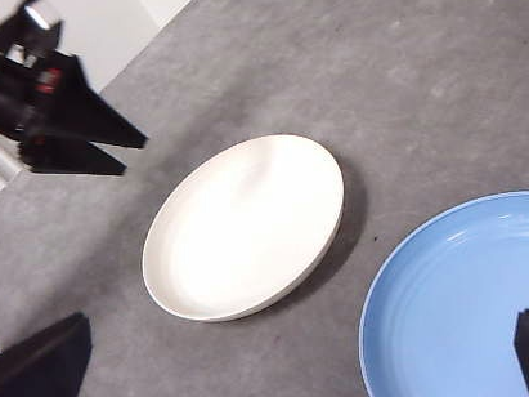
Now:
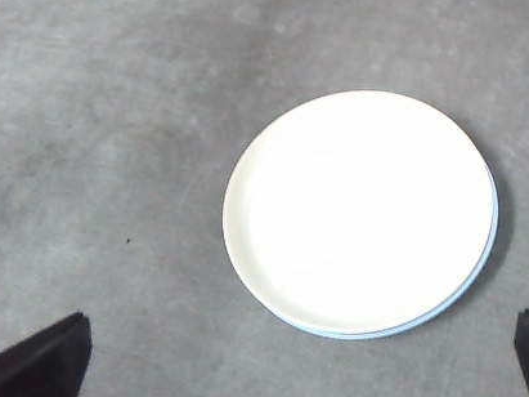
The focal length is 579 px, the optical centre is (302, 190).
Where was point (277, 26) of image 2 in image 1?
[435, 89]
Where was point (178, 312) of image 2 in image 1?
out of view
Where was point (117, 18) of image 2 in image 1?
[271, 73]
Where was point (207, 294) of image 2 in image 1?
[321, 390]
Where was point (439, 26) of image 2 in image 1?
out of view
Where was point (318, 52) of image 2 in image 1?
[480, 121]
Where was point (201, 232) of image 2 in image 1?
[323, 314]
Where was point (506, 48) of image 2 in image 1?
out of view
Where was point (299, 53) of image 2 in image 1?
[457, 121]
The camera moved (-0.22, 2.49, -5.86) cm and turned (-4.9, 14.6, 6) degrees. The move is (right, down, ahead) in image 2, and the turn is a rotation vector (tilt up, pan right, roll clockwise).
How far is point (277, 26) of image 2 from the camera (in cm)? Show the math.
In image 1: (435, 89)
Lens distortion: small
Without the rotation = (435, 89) rotated by (4.9, -14.6, -6) degrees = (273, 34)
Parallax in y = 34 - 26 = 8 px, too small to triangulate
Estimated depth: about 61.1 cm
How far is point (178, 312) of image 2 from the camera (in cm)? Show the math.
In image 1: out of view, so can't triangulate
Estimated depth: about 46.7 cm
